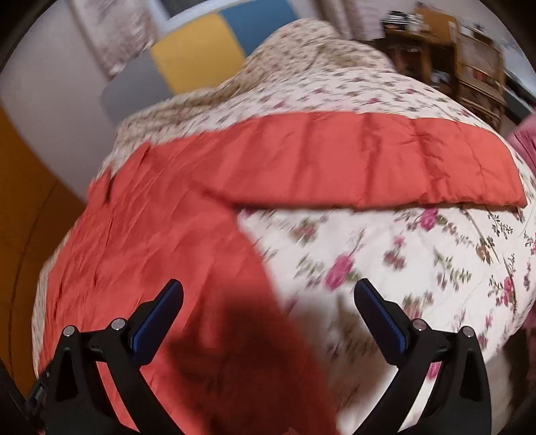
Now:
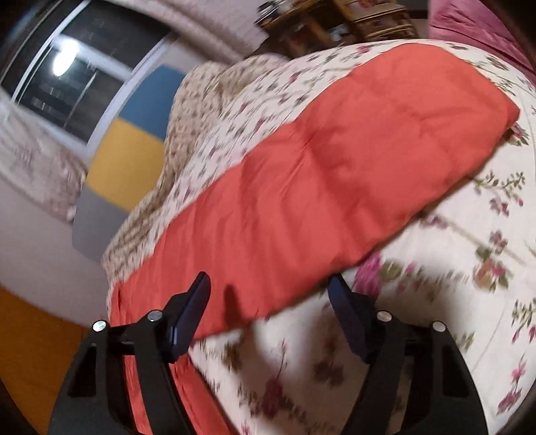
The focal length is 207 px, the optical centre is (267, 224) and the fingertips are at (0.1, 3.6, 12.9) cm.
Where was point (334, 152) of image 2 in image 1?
[436, 150]
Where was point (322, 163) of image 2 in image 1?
[425, 151]
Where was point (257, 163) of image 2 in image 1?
[380, 123]
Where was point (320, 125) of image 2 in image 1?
[431, 133]
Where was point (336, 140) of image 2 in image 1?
[439, 146]
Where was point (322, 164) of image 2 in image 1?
[425, 151]
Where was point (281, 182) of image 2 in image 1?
[397, 143]
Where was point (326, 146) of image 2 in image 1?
[431, 145]
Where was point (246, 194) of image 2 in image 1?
[366, 134]
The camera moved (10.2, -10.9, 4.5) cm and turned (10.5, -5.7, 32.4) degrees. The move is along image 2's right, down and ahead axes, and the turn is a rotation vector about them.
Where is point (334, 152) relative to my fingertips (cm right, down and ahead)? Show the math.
Same point in image 1: (436, 150)
Lens distortion: too large to triangulate
Depth by eye ≈ 13.7 cm
Right of the camera ≈ 4.8 cm
Down from the camera ≈ -5.2 cm
From the fingertips = (right, down, depth) - fingertips = (4.8, -5.2, 13.7) - (0.1, 3.6, 12.9) = (4.7, -8.8, 0.8) cm
Between the fingers? no
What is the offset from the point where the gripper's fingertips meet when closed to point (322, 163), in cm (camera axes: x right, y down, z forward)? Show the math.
Same point in image 1: (425, 151)
Lens distortion: too large to triangulate
Depth by eye ≈ 14.5 cm
Right of the camera ≈ 4.1 cm
Down from the camera ≈ -4.5 cm
From the fingertips = (right, down, depth) - fingertips = (4.1, -4.5, 14.5) - (0.1, 3.6, 12.9) = (4.0, -8.1, 1.6) cm
Between the fingers? no
